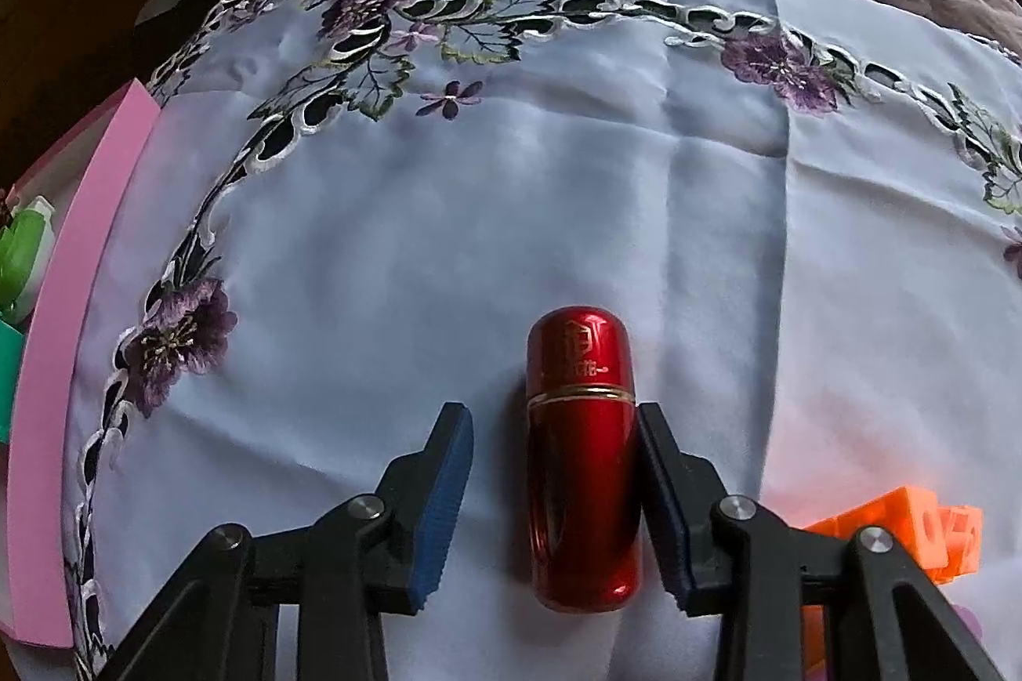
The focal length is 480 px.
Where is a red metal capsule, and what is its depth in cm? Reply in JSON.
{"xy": [580, 382], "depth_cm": 10.4}
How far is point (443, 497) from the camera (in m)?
0.086
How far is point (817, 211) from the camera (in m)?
0.150
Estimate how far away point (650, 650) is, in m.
0.091
